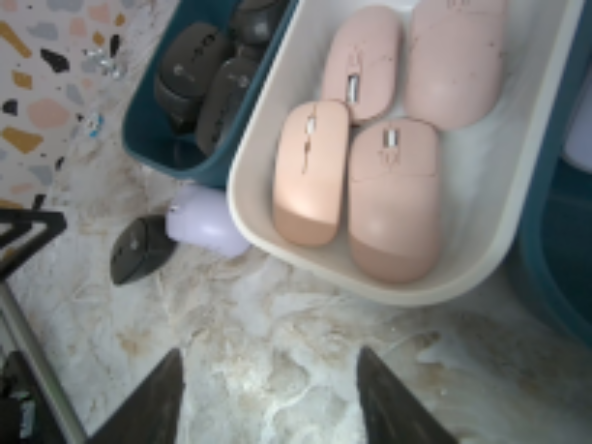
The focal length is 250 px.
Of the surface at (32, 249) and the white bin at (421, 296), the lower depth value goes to the white bin at (421, 296).
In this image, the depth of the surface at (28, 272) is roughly 376 mm.
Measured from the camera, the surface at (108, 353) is 267 mm away.
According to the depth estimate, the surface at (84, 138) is 410 mm from the camera.
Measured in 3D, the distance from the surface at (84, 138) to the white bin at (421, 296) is 553 mm.
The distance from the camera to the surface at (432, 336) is 171 mm.
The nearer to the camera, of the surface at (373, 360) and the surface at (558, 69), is the surface at (373, 360).
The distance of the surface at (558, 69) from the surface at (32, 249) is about 353 mm.
